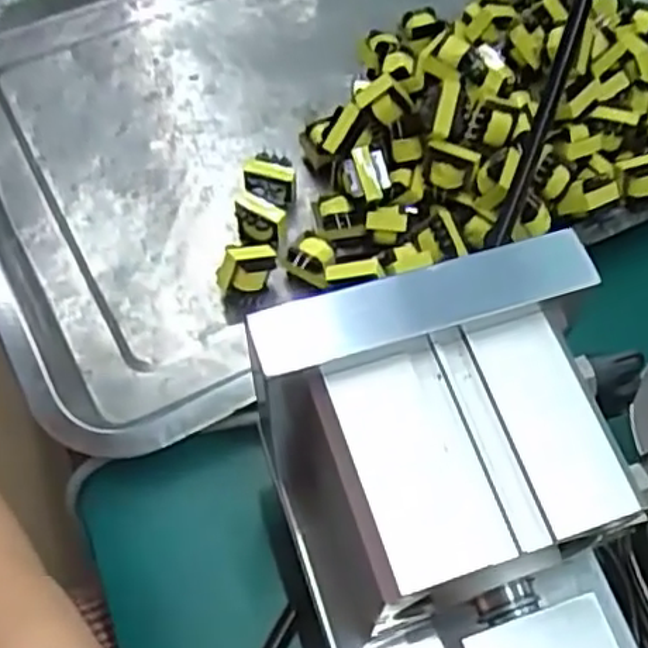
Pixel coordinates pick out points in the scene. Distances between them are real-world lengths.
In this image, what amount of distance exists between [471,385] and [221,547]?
0.166 m

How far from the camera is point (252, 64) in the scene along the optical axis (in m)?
0.457

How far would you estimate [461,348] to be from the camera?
22.4 centimetres

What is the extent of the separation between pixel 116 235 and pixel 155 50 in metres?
0.120

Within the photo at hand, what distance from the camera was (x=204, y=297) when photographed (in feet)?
1.233

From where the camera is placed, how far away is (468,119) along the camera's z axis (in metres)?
0.365

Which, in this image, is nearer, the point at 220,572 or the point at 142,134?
the point at 220,572

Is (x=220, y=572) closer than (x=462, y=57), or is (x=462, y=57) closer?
(x=220, y=572)

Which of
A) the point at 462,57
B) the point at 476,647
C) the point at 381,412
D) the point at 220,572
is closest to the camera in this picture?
the point at 476,647

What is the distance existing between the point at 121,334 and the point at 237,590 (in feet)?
0.413

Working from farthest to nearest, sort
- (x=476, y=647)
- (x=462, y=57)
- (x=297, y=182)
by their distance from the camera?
1. (x=297, y=182)
2. (x=462, y=57)
3. (x=476, y=647)

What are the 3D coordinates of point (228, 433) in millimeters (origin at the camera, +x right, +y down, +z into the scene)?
(-40, 46, 333)

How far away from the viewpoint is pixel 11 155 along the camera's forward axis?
1.355 feet

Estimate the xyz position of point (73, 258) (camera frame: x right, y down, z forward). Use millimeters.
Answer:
(-117, -30, 385)

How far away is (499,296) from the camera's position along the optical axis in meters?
0.217

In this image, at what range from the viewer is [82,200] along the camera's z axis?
0.403 meters

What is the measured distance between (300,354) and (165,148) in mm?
246

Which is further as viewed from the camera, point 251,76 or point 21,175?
point 251,76

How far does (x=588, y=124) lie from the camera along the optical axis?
1.243ft

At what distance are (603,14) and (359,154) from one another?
14.7 cm

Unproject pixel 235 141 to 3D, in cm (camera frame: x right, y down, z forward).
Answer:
(-4.6, -9.6, 43.0)

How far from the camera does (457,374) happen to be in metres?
0.220

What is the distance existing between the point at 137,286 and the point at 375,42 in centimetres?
17.0
